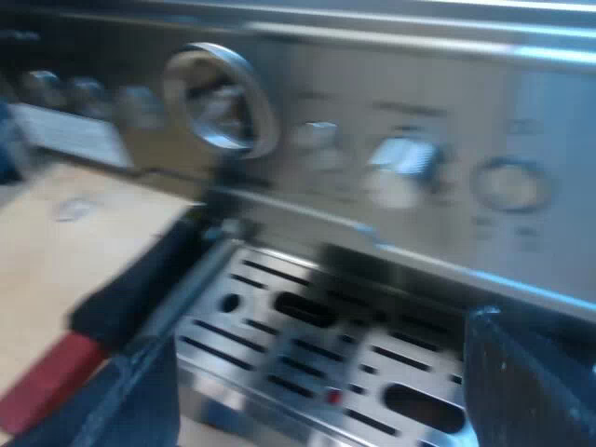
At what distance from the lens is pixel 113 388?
0.087 metres

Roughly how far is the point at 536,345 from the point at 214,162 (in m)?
0.172

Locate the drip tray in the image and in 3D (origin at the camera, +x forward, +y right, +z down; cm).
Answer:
(317,354), at (39.4, 0.7, 8.3)

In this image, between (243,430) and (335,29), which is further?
(243,430)

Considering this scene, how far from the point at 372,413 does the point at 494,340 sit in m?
0.272

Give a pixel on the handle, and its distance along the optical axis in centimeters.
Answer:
(140, 279), 27.9 centimeters

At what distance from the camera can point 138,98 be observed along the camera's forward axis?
0.783 ft

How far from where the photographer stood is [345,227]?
0.723 ft

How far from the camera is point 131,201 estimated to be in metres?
0.657

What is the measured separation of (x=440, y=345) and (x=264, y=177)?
21.0cm

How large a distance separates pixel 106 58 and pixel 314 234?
0.361ft

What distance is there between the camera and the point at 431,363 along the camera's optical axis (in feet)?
1.220

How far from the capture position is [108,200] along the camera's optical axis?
0.667 metres

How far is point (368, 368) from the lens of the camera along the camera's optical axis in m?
0.379

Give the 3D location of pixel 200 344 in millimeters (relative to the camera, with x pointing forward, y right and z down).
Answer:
(418, -77, 81)

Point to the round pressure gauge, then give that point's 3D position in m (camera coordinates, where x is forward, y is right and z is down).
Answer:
(216, 98), at (0.212, -0.033, -0.050)

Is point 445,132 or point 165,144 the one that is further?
point 165,144

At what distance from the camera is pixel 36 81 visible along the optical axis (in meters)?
0.273

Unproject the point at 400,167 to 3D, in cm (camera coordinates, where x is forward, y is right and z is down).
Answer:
(17.2, 2.9, -2.0)
